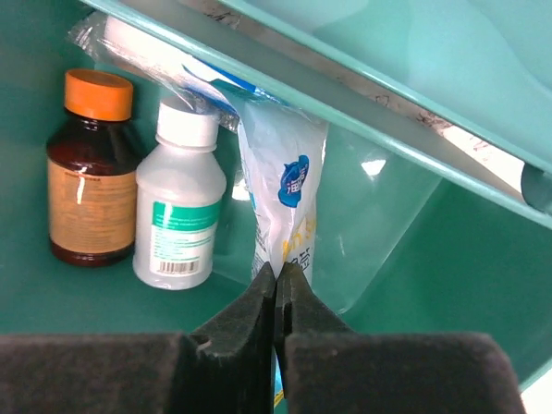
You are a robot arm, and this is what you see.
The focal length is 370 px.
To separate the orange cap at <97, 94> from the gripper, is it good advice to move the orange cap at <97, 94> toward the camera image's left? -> Yes.
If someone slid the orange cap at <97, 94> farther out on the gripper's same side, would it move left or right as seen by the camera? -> Left.
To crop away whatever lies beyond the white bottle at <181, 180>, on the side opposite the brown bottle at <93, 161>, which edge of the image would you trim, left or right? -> Right.
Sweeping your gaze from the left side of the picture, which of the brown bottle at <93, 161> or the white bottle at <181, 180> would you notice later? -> The white bottle.
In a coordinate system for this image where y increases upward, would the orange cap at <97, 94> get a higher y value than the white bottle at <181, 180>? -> Yes.
